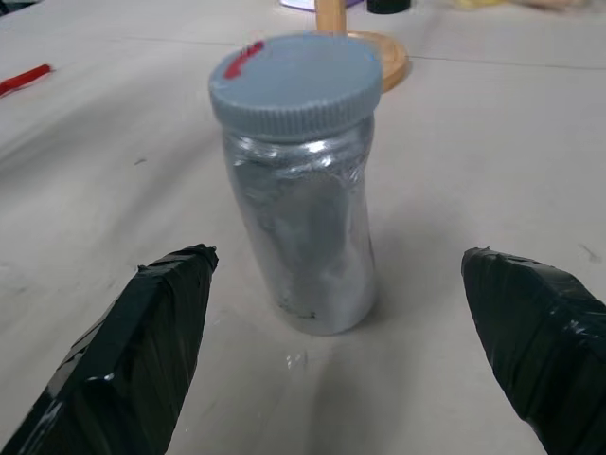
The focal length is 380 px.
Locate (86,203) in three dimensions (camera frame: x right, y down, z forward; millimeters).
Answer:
(-139, -17, 247)

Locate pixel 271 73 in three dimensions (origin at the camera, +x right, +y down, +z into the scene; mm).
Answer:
(-7, -47, 111)

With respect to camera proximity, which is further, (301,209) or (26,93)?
(26,93)

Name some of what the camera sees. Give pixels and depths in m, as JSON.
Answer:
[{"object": "red keychain", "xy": [26, 78], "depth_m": 0.409}]

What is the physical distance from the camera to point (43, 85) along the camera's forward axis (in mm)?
399

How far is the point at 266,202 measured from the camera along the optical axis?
11.9 centimetres

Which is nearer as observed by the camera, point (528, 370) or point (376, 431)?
point (528, 370)

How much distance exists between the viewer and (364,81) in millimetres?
103

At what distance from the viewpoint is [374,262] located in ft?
0.588

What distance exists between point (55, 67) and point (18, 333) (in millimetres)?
374

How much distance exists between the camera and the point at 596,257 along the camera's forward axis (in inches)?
6.59

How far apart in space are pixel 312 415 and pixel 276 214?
76 millimetres

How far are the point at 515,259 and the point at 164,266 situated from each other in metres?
0.078

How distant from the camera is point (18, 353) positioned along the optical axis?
175mm

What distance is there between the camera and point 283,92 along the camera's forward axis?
10.3 cm

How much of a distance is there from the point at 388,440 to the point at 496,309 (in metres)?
0.071

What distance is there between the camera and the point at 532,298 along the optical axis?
71 millimetres

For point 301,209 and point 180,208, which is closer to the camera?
point 301,209
